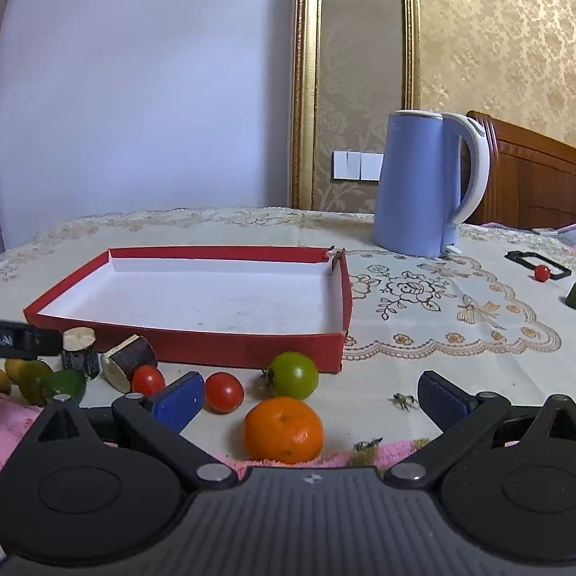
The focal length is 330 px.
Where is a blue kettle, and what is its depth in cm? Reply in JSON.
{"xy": [422, 185], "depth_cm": 46.4}
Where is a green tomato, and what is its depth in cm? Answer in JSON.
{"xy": [294, 375], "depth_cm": 20.7}
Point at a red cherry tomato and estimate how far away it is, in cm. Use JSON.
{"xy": [223, 391], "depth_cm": 20.0}
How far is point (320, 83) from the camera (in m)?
0.856
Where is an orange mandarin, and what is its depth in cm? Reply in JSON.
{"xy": [283, 429], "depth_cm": 16.1}
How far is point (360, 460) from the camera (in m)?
0.170
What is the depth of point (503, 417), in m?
0.075
